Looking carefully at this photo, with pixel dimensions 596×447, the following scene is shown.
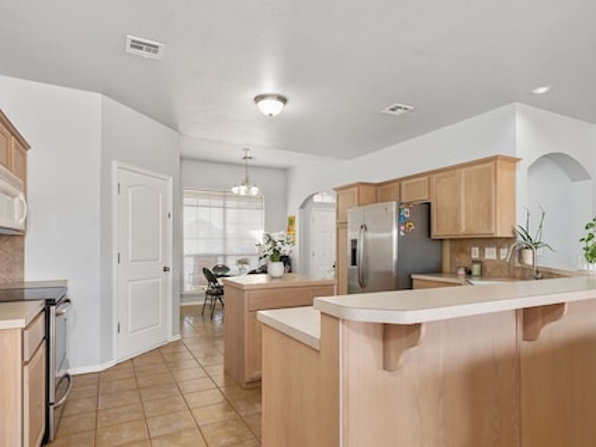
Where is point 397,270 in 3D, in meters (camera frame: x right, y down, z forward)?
(1.15, 0.56, 4.23)

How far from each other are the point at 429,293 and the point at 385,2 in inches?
69.9

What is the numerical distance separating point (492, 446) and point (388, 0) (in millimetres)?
2376

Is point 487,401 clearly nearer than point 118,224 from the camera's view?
Yes

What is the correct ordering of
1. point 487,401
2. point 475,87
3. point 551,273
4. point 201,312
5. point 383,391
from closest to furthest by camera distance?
point 383,391 < point 487,401 < point 551,273 < point 475,87 < point 201,312

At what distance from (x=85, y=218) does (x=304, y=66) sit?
2478mm

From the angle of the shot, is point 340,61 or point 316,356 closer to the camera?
point 316,356

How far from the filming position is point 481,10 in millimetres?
2319

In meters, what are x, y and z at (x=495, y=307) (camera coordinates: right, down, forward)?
(0.67, 0.29, 1.23)

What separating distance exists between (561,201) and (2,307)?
5770mm

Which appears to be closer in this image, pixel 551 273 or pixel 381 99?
pixel 551 273

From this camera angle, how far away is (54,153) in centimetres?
344

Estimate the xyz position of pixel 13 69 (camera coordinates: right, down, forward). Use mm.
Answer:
(-2414, -1296, 3163)

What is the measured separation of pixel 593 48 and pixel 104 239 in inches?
174

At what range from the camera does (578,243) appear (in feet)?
15.1

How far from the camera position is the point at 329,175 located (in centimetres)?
689

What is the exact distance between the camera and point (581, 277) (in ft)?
6.60

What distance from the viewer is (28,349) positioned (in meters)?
1.74

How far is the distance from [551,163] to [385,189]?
6.76 ft

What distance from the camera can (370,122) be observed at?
4.42 m

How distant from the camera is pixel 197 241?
24.1ft

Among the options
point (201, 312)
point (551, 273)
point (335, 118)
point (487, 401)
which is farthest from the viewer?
point (201, 312)

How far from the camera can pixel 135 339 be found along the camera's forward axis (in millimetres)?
3932
